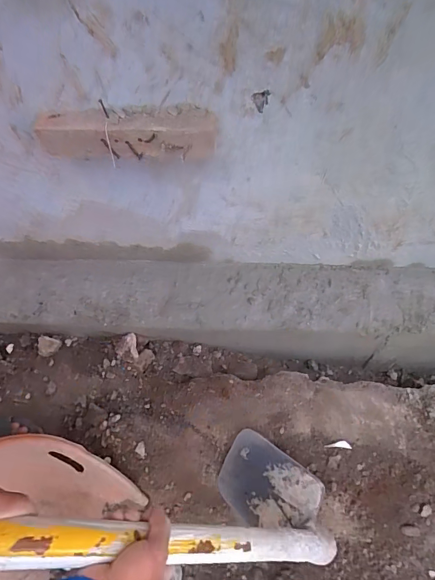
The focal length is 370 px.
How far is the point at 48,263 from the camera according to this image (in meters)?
0.977

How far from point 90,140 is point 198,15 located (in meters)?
0.229

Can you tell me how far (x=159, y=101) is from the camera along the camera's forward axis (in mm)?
535

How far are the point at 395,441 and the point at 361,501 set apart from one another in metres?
0.148

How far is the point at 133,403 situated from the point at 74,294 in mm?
315

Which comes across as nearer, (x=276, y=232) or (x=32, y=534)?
(x=32, y=534)

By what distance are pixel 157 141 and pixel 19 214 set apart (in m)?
0.426

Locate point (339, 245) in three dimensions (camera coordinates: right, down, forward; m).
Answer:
(0.278, -0.102, 0.844)

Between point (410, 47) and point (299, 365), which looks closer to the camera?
point (410, 47)

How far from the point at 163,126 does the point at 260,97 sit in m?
0.143

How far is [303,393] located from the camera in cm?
87.5

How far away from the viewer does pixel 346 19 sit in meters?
0.419

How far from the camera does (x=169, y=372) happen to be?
92.5 centimetres

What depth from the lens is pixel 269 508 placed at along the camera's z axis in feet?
2.431

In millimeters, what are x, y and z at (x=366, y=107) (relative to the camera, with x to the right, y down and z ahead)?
(209, -256, 519)

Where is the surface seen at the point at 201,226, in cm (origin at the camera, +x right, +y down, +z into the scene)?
(-3.3, -13.5, 78.9)

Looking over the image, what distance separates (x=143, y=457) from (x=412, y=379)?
74.7 cm

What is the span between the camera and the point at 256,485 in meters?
0.767

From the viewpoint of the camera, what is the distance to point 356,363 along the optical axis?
1.047 meters

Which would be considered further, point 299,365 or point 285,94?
point 299,365

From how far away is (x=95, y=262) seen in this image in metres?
0.977

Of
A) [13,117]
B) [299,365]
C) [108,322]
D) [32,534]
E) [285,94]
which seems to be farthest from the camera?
[299,365]

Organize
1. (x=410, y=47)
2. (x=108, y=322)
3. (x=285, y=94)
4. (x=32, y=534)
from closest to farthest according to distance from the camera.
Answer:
1. (x=32, y=534)
2. (x=410, y=47)
3. (x=285, y=94)
4. (x=108, y=322)
